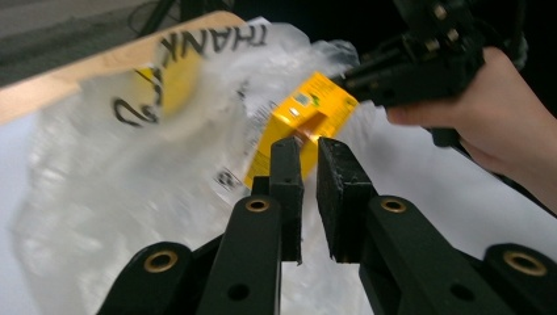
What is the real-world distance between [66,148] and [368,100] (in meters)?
0.248

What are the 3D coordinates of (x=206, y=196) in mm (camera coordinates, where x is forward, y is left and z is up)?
(231, 58, -31)

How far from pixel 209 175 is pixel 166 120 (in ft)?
0.234

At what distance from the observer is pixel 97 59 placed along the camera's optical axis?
0.325 metres

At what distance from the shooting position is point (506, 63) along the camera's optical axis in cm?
19.8

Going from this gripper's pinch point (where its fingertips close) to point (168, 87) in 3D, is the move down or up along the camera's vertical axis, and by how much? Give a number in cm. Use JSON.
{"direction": "up", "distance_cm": 6.2}

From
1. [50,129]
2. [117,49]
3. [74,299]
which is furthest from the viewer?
[117,49]

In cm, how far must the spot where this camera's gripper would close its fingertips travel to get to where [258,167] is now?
10.3

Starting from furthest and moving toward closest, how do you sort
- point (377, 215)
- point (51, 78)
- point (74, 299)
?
point (51, 78)
point (74, 299)
point (377, 215)

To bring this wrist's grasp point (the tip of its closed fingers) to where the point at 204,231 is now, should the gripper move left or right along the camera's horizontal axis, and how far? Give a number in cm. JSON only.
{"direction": "left", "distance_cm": 6.8}

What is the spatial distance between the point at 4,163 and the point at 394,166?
362 mm

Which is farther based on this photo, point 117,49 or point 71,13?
point 71,13

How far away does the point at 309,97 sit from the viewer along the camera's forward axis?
18.8cm

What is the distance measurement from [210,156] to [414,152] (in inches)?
9.84

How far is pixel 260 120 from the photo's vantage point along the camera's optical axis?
307 mm

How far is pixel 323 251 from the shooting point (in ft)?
0.814

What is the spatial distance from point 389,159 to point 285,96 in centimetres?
14.2

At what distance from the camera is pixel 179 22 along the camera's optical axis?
1.448 m

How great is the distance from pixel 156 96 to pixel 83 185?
9.1 cm

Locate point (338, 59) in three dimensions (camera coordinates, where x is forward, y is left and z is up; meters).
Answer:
(0.293, -0.061, 0.101)

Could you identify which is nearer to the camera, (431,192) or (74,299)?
(74,299)

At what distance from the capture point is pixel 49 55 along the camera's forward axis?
1.143 m

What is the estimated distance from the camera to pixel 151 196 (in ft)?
0.746

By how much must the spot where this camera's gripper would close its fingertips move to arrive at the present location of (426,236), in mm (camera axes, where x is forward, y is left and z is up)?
(-52, -21, -15)

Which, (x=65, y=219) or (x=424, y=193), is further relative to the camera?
(x=424, y=193)

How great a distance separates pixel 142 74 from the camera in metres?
0.228

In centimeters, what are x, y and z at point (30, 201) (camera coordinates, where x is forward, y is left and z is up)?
(20.4, 17.9, -3.2)
